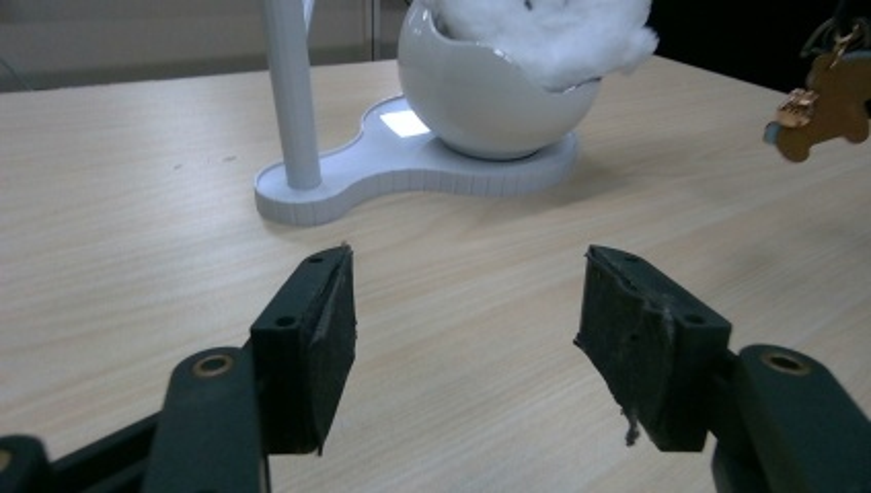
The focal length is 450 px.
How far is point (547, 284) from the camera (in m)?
0.220
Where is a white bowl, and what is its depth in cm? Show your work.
Position in the image: (494, 116)
Edge pixels: (398, 60), (566, 132)
Size in the image = √((566 − 398)² + (132 − 60)²) = 183 px
True size ≈ 11.3 cm
Distance from the camera = focal length × true size ÷ size in the image = 450 × 11.3 ÷ 183 = 27.8 cm
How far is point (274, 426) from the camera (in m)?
0.070
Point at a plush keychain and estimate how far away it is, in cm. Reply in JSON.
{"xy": [824, 116], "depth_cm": 21.6}
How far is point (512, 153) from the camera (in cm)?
28.7
